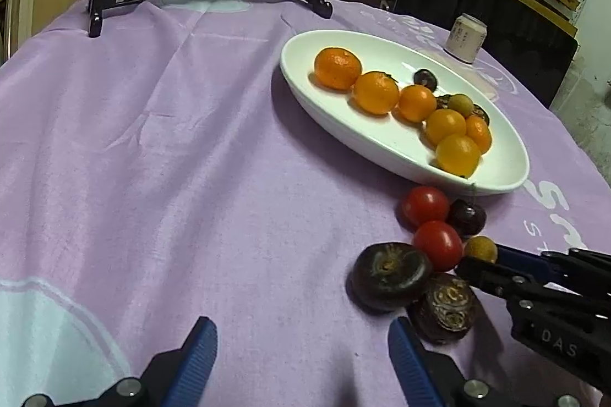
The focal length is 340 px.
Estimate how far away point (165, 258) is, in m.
0.153
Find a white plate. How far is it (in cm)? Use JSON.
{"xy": [510, 167], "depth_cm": 27.1}
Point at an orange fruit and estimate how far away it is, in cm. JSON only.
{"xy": [336, 65], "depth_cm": 26.9}
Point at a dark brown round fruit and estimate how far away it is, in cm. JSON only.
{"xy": [388, 279], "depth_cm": 16.2}
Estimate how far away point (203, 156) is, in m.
0.198
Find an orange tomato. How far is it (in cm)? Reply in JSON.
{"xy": [418, 102], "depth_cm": 26.9}
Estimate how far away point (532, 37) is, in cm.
102.3
